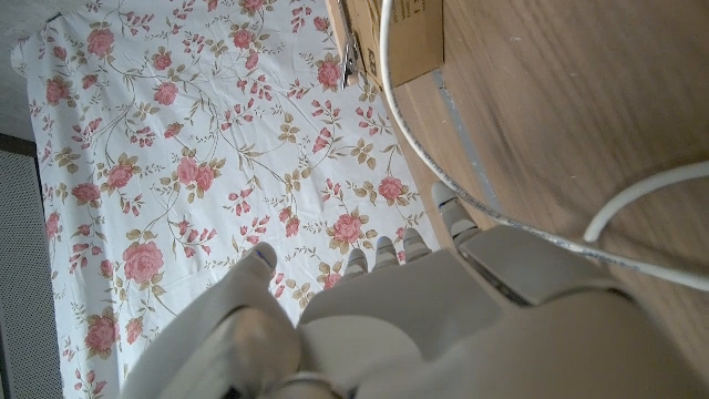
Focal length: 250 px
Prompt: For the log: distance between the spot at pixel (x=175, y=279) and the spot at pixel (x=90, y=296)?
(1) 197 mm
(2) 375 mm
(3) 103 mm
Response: (1) 197 mm

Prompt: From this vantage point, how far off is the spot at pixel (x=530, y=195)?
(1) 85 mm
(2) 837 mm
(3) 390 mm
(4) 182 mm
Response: (4) 182 mm

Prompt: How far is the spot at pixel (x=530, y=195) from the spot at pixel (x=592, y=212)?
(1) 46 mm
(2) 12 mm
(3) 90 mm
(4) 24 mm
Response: (1) 46 mm

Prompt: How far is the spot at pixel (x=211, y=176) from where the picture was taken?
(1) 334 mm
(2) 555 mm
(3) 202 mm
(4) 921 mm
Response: (2) 555 mm

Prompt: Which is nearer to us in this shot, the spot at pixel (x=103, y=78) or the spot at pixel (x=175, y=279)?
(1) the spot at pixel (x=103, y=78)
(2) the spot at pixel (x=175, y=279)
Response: (2) the spot at pixel (x=175, y=279)

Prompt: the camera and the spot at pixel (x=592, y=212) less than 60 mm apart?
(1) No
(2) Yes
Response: (1) No

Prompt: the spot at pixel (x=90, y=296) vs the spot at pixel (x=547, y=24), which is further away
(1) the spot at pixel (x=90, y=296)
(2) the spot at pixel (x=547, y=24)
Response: (1) the spot at pixel (x=90, y=296)

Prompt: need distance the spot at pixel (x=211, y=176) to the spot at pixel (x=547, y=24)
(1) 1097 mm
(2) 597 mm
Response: (2) 597 mm

